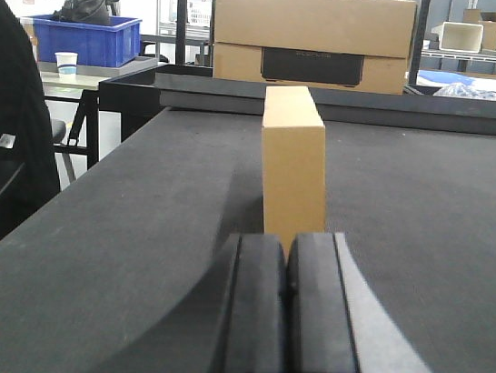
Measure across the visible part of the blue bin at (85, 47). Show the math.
Actual size ≈ 15.1 cm
Endpoints: (85, 65), (86, 24)
Size in the image = √((86 − 85)² + (65 − 24)²) = 41 px
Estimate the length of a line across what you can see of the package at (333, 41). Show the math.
Actual size ≈ 46.2 cm
Endpoints: (211, 30), (410, 48)
Size in the image = √((410 − 211)² + (48 − 30)²) = 200 px
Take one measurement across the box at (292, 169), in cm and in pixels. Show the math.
Actual size ≈ 5.0 cm
Endpoints: (263, 170), (324, 169)
Size in the image = √((324 − 263)² + (170 − 169)²) = 61 px
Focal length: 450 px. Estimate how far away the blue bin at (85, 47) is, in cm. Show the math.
Distance = focal length × actual size ÷ size in the image = 450 × 15.1 ÷ 41 = 165.7 cm
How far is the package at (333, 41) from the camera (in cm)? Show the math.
Distance = focal length × actual size ÷ size in the image = 450 × 46.2 ÷ 200 = 104.0 cm
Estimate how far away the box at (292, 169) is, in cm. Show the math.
Distance = focal length × actual size ÷ size in the image = 450 × 5.0 ÷ 61 = 36.9 cm
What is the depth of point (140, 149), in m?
0.765
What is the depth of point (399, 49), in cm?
104.9
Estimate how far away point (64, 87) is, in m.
1.504
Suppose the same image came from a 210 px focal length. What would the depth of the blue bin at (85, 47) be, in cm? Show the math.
Distance = focal length × actual size ÷ size in the image = 210 × 15.1 ÷ 41 = 77.3 cm
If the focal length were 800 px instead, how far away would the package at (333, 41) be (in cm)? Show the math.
Distance = focal length × actual size ÷ size in the image = 800 × 46.2 ÷ 200 = 184.8 cm
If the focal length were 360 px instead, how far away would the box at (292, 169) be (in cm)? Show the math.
Distance = focal length × actual size ÷ size in the image = 360 × 5.0 ÷ 61 = 29.5 cm
